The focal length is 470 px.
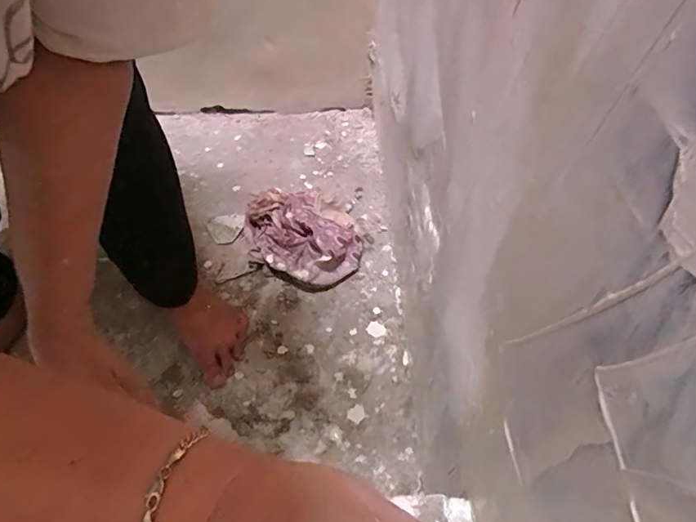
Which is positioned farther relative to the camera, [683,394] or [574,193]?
[574,193]

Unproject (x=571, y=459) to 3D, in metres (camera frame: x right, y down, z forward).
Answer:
(0.094, 0.084, 0.209)

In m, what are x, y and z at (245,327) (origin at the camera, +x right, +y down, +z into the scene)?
(-0.158, 0.101, 0.704)

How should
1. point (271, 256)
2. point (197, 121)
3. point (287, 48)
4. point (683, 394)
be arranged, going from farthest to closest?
1. point (197, 121)
2. point (287, 48)
3. point (271, 256)
4. point (683, 394)

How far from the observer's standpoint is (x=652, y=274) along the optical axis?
6.18 inches

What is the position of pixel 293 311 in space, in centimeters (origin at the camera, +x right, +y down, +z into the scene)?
(-8.7, 7.9, 72.8)

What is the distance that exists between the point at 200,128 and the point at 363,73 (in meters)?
0.339

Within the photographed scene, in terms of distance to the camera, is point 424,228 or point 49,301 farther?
point 424,228

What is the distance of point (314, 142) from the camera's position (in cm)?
90.4

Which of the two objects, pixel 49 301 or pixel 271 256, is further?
pixel 271 256

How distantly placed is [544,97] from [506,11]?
0.283 feet

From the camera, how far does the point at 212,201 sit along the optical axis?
0.838 meters

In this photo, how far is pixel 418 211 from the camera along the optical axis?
52.0 centimetres

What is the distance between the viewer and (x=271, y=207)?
0.747 meters

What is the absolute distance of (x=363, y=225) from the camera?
2.652 ft

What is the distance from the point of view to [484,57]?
1.068ft

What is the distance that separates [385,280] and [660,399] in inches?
23.45

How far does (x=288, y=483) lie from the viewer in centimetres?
16.6

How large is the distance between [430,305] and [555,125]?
27.6 centimetres

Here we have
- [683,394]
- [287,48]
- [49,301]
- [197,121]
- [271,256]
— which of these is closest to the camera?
[683,394]

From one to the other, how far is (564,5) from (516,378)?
183mm

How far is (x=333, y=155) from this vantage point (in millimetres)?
891

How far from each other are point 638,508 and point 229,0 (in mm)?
873
